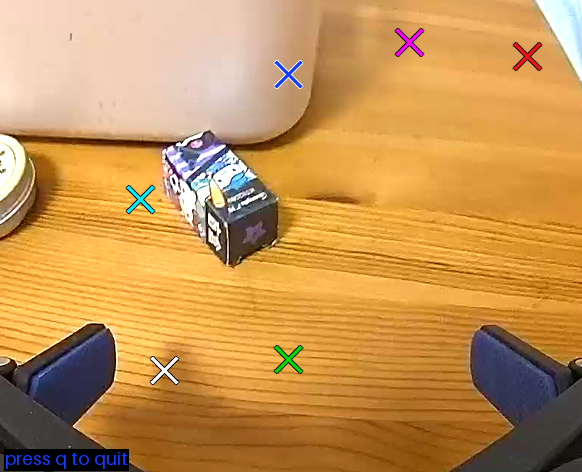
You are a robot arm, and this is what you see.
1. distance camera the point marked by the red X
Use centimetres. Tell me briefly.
Maybe 33.9 centimetres.
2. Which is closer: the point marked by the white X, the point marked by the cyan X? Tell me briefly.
Going with the point marked by the white X.
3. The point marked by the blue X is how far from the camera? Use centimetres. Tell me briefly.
Estimated at 22.9 centimetres.
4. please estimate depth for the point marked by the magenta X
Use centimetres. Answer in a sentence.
It's roughly 33.8 centimetres from the lens.
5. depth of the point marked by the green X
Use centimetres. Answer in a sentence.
Its depth is about 19.3 centimetres.
